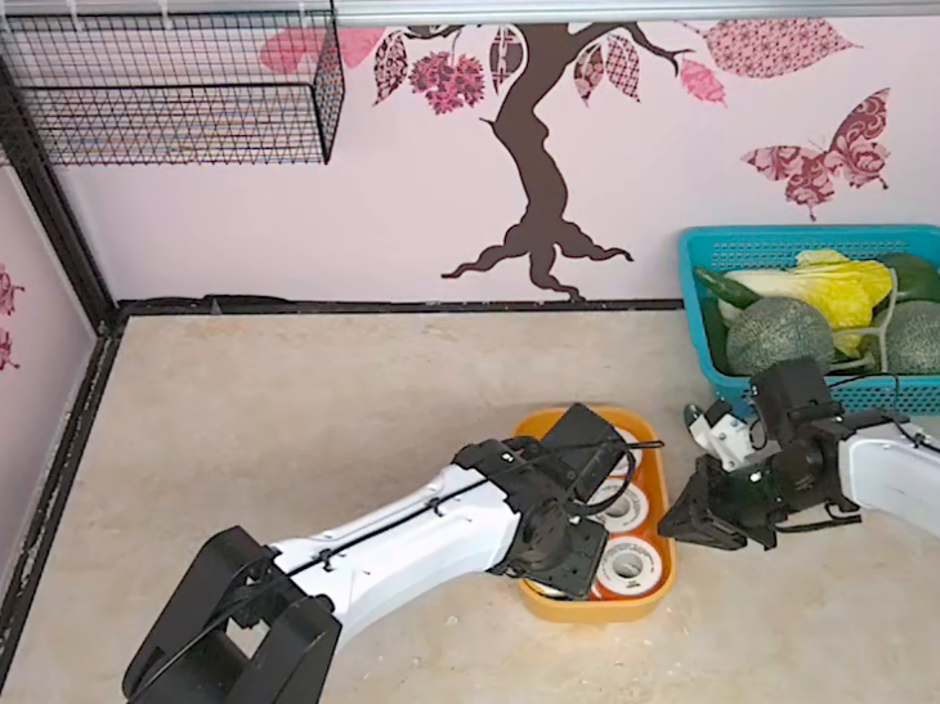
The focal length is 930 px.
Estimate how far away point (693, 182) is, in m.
1.15
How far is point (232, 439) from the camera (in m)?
1.11
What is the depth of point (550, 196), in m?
1.17
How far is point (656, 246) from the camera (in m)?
1.22
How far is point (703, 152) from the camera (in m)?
1.12
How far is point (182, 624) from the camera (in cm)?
51.4
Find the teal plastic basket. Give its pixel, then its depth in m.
(707, 247), 1.183 m
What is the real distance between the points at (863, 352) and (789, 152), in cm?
25.6
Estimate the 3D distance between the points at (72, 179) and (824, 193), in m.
0.93
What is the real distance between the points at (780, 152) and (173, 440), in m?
0.81
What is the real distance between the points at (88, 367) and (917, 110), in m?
1.08
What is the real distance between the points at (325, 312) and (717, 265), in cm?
52.3
